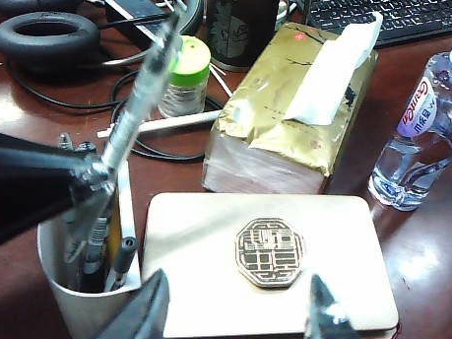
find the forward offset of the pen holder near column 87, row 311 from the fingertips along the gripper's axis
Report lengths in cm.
Roughly 8.9 centimetres
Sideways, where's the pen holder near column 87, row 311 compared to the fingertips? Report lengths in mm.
Left 98 millimetres
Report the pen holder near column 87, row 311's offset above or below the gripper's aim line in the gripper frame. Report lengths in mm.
Down 144 millimetres
